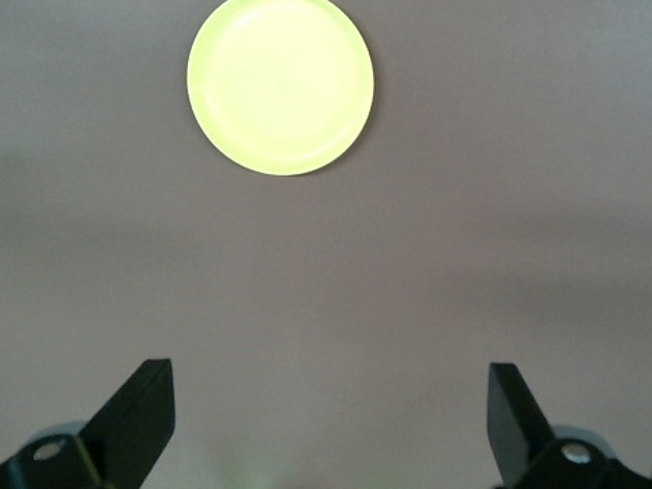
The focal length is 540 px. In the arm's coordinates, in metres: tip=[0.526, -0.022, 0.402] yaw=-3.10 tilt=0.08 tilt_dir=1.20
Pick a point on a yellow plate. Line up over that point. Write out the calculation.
Yellow plate: at (281, 86)
Spot straight below the gripper: (370, 165)
Offset right in the picture: about -0.090 m
Offset up in the picture: about 0.083 m
Picture right, in the arm's axes = (cos(yaw), sin(yaw)) = (cos(-3.10), sin(-3.10)) = (-0.999, -0.042)
Picture up, in the arm's axes = (-sin(yaw), cos(yaw)) = (0.042, -0.999)
Move = offset right * picture right + offset up * picture up = -0.090 * (-0.999, -0.042) + 0.083 * (0.042, -0.999) = (0.093, -0.079) m
Goal = tip + move = (0.526, -0.022) + (0.093, -0.079) = (0.619, -0.101) m
Distance to move = sqrt(0.093^2 + (-0.079)^2) = 0.122 m
Lined up already (within 0.02 m)? 0.122 >= 0.02, so no
